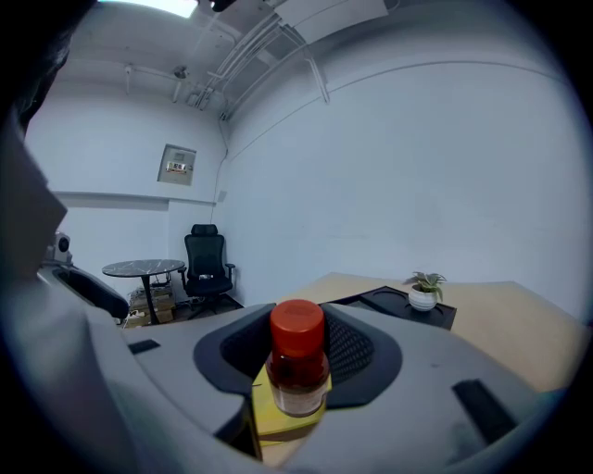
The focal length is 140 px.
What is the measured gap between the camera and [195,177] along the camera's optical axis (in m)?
1.718

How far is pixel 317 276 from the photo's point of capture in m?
0.946

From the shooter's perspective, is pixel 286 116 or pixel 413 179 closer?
pixel 413 179

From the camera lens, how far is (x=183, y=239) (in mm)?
1632

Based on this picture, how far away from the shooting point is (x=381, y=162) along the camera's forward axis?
2.203 feet

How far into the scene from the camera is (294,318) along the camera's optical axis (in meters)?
0.082

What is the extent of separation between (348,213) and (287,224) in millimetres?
501

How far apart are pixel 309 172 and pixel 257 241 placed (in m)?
0.831

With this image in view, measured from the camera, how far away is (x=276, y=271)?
1.212 m

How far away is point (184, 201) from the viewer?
5.360 ft

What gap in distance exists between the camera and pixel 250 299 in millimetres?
1502

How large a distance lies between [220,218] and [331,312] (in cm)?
229.5

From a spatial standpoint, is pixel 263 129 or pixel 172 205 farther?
pixel 172 205

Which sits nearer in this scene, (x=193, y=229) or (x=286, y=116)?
(x=286, y=116)

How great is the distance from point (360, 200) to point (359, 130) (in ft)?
1.565

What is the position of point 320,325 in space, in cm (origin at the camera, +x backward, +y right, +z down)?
(-7.9, 1.5, 5.9)

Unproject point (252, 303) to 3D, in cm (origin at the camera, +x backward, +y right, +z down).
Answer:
(-148.2, -51.7, 80.5)

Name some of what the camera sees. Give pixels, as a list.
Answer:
- small bottle (298,366)
